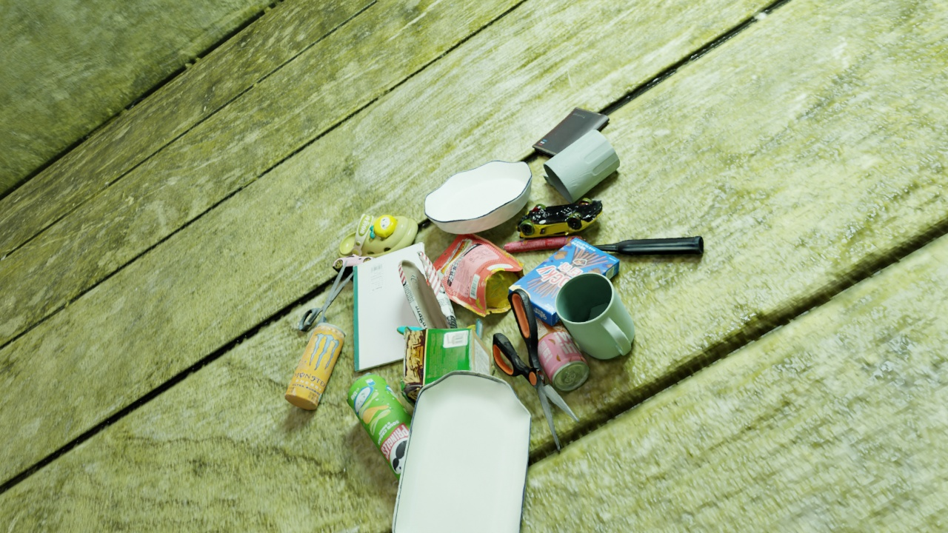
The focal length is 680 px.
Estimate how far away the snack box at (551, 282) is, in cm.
100.6
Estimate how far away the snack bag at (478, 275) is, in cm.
114.4
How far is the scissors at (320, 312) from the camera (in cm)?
127.3
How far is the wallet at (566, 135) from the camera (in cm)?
127.0
